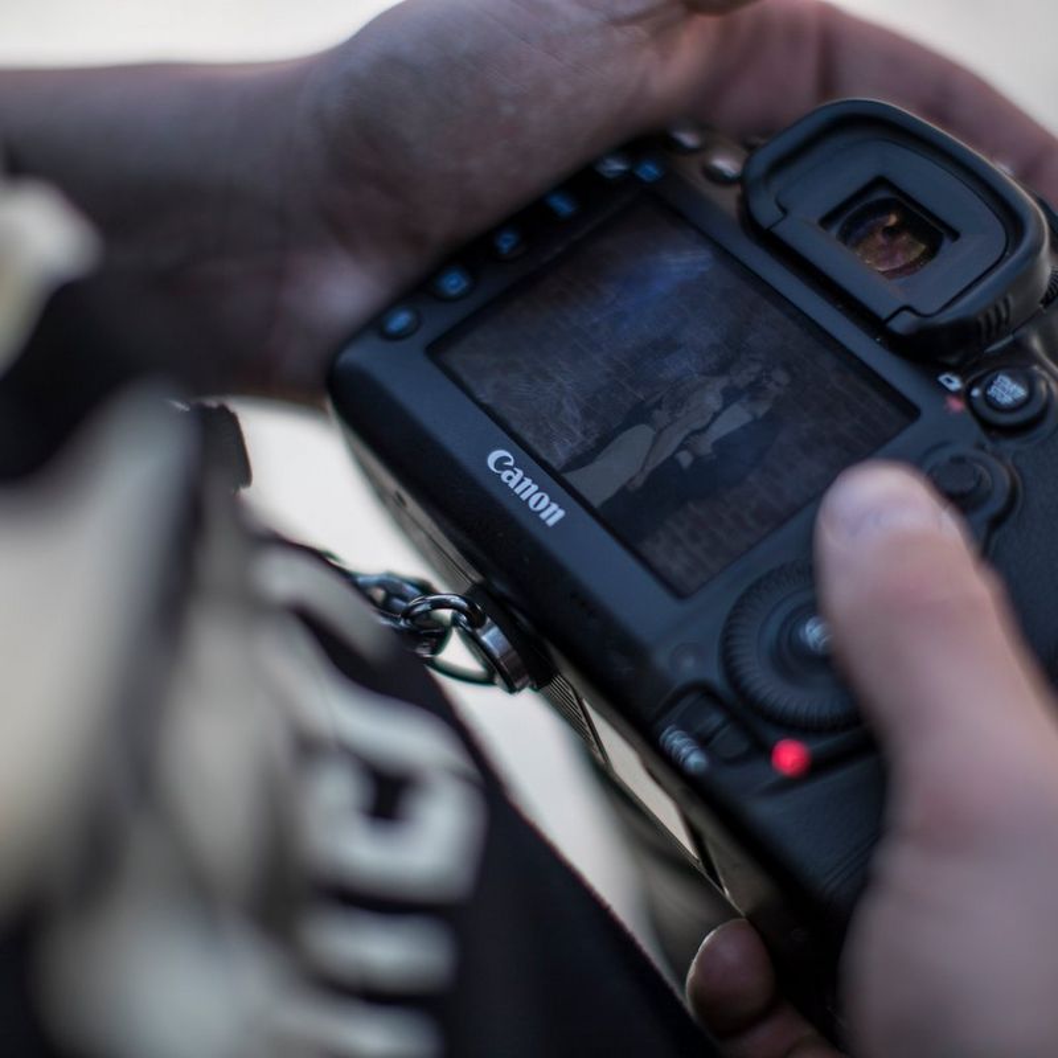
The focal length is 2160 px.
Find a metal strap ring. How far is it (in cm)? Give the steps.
Position in the image: (441, 606)
Opposite edges: (404, 610), (484, 611)
Span in pixels = √((484 - 404)² + (611 - 610)²) = 80 px
Physical span ≈ 1.4 cm
Depth = focal length × physical span / span in pixels = 2160 × 1.4 / 80 = 37.8 cm
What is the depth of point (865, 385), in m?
0.37
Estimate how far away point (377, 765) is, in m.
0.35
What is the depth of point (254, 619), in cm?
33.6
